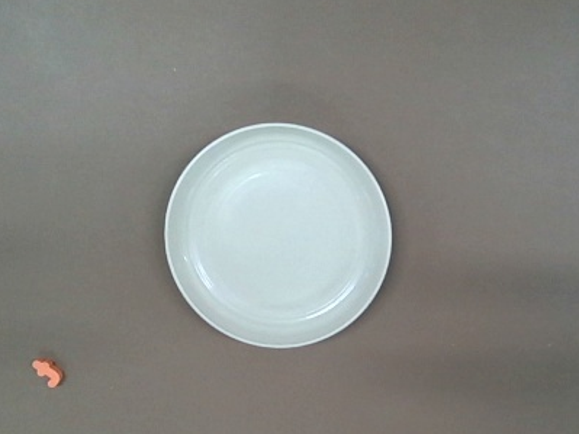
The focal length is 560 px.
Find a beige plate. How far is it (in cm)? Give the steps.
Position in the image: (279, 235)
Edge pixels: (164, 235), (392, 235)
Size in the image = 392 - 164 = 228 px
Real size ≈ 20.0 cm
Distance from the camera = focal length · real size / size in the image = 560 · 20.0 / 228 = 49.1 cm
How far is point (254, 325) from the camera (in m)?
0.53
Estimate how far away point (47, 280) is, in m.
0.53
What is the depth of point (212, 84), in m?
0.48
